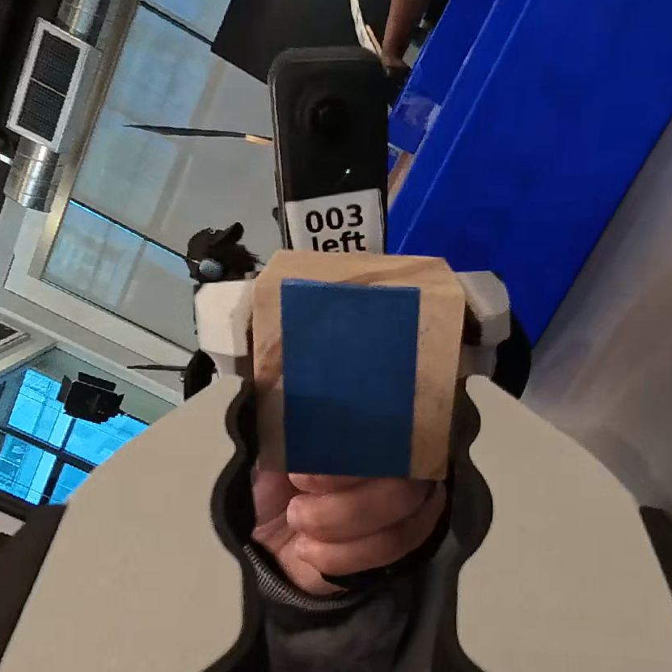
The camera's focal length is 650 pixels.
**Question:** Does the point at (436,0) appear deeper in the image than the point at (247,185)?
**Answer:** No.

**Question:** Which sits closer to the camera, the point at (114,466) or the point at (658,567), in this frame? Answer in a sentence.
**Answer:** The point at (658,567) is nearer the lens.

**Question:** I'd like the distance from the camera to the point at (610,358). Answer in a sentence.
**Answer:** That's 30.1 cm.

